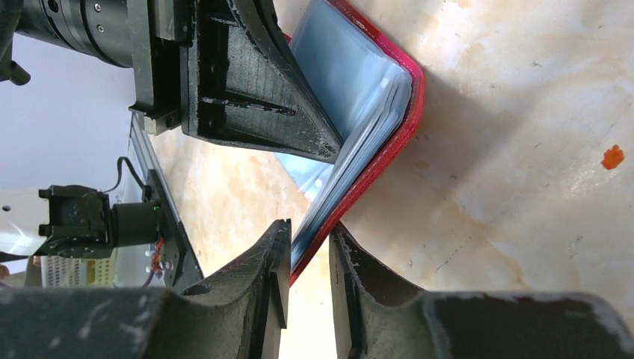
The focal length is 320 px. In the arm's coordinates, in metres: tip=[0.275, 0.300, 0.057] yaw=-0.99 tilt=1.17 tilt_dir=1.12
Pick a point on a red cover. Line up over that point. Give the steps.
Red cover: at (404, 134)
Where the gripper would land: (371, 221)
Error right in the image ≈ 0.035 m
Error up in the image ≈ 0.040 m
Image right, in the arm's axes = (cos(yaw), sin(yaw)) = (cos(-0.99), sin(-0.99)) = (0.549, -0.836)
Image up, in the arm's axes = (-sin(yaw), cos(yaw)) = (0.836, 0.549)
Move = error right * image right + error up * image up = 0.035 * (0.549, -0.836) + 0.040 * (0.836, 0.549) = (0.053, -0.007) m
Target = tip + move = (0.275, 0.300) + (0.053, -0.007) = (0.328, 0.293) m
Distance to move = sqrt(0.053^2 + (-0.007)^2) = 0.053 m
Lined up already (within 0.02 m)? 0.053 >= 0.02, so no
